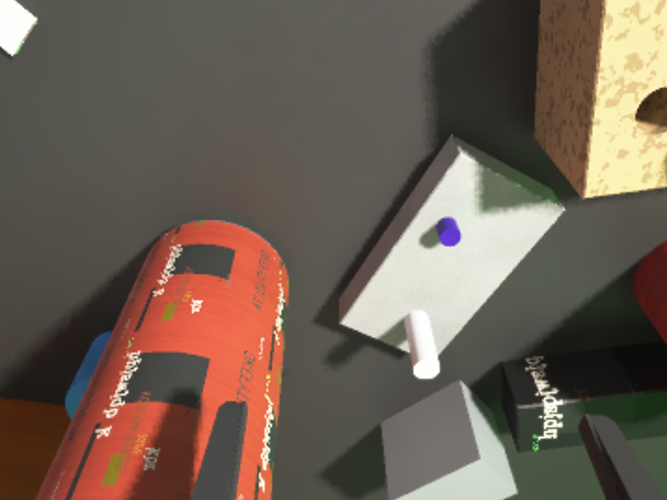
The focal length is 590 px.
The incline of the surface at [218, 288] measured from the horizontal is 90°.
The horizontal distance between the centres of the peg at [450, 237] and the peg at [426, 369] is 4 centimeters.
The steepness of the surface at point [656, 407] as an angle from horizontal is 0°.
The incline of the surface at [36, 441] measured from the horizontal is 82°.
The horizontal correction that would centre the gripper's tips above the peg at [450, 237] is 2 centimeters.
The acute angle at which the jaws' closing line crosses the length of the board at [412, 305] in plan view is 64°.
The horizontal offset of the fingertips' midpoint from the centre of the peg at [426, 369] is 5 centimeters.
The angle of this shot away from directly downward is 32°.
